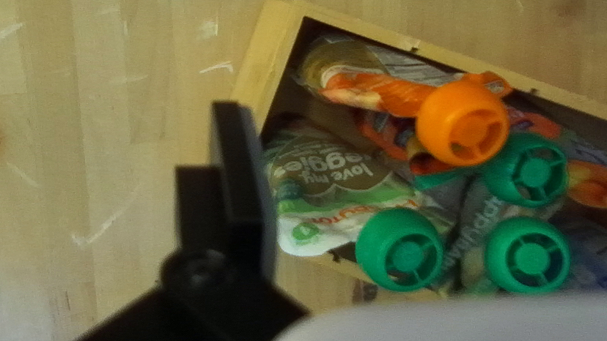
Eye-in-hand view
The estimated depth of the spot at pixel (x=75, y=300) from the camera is 17.9 inches.
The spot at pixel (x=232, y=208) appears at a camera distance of 5.0 inches.
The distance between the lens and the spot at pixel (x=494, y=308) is 3.9 inches.
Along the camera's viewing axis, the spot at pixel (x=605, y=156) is 16.7 inches out.
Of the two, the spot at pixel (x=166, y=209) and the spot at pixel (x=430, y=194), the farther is the spot at pixel (x=166, y=209).
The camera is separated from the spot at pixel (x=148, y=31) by 16.6 inches.
